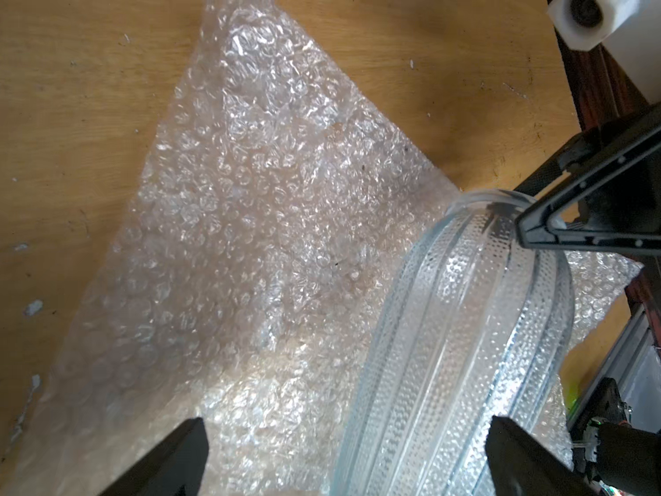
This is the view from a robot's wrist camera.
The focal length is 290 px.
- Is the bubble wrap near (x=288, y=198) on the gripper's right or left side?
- left
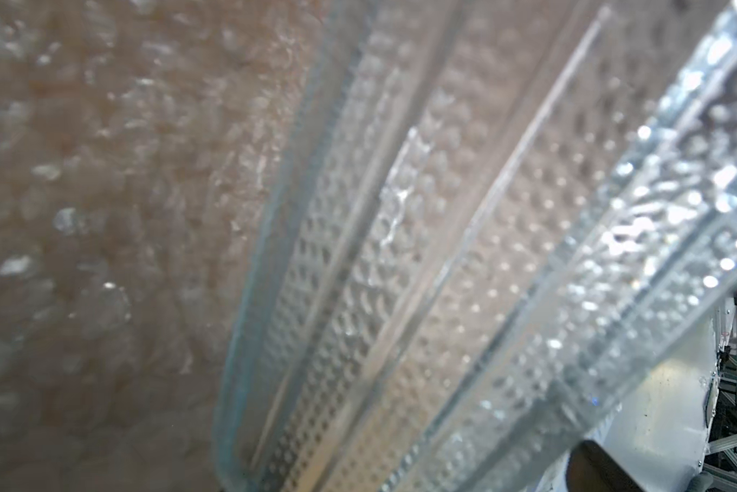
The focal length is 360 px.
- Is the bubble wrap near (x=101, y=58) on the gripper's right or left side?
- left
